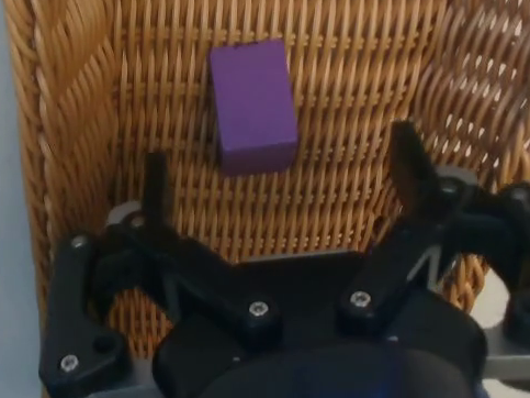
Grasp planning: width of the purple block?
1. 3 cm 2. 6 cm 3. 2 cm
1
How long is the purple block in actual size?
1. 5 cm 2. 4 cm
1
